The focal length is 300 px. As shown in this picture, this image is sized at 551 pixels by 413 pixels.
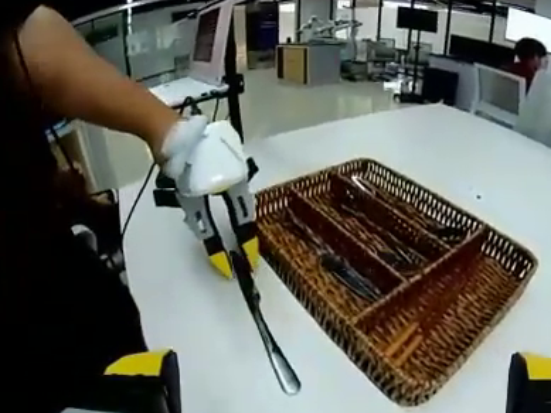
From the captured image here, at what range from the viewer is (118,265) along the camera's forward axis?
2.641ft

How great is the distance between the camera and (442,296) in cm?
30.0

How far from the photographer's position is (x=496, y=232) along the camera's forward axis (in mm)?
315

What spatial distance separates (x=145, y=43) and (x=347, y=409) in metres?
7.087

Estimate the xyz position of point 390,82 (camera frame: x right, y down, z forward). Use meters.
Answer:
(2.056, -2.390, 5.024)

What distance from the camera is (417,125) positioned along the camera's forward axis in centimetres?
82.2

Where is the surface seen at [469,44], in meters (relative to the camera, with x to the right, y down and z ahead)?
(3.036, -2.826, 3.689)

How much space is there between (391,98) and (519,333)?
470.4cm

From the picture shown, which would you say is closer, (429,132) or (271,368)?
(271,368)

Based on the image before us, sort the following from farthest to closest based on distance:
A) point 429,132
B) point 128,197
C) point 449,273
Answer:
point 429,132 → point 128,197 → point 449,273

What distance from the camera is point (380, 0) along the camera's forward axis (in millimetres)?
4915

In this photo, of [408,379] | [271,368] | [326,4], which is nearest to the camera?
[408,379]

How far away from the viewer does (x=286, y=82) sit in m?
5.457

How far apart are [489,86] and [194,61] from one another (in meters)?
1.940

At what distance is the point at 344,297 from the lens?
0.326m

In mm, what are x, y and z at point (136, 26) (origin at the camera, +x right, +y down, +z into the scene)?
(-3253, -3876, 5173)

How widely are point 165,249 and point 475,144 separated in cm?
79.5

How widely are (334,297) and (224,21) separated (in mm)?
679

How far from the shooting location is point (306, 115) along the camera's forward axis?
11.954ft

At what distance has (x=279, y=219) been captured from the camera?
1.540 ft

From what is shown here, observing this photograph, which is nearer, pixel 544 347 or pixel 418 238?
pixel 544 347

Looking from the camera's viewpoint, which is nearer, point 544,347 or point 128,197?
point 544,347

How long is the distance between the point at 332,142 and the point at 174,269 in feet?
1.624
